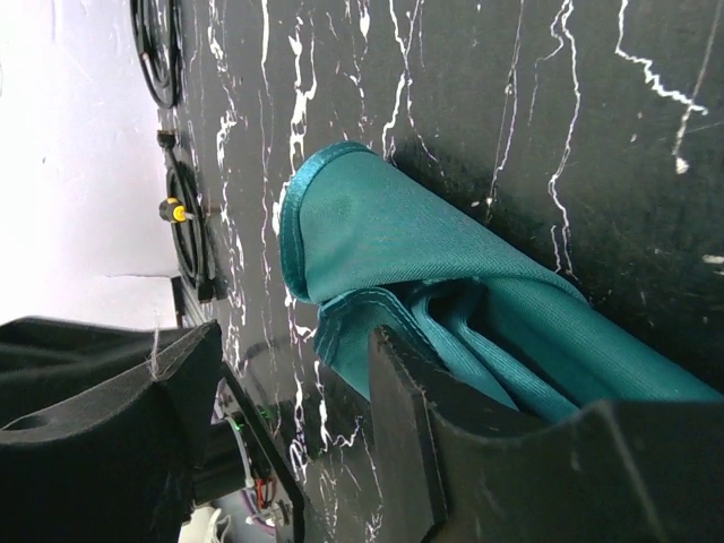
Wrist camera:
**Checking: how far is the spot at (690, 476) from my camera right now? Roughly is fine. Reply in plain English.**
From the viewpoint of this photo, the spot at (690, 476) is 0.03 m away.

**Checking: how far is the spot at (707, 157) from my camera right now? Roughly is fine. Reply in plain English.**
From the viewpoint of this photo, the spot at (707, 157) is 0.09 m away.

**Checking: how far is the spot at (617, 316) from my camera right now? Roughly is fine. Reply in plain English.**
From the viewpoint of this photo, the spot at (617, 316) is 0.11 m away.

**Checking: how far is the spot at (529, 274) from my camera right now? Roughly is fine. Reply in plain English.**
From the viewpoint of this photo, the spot at (529, 274) is 0.12 m away.

**Checking: how far is the spot at (700, 380) from my camera right now? Roughly is fine. Reply in plain English.**
From the viewpoint of this photo, the spot at (700, 380) is 0.10 m away.

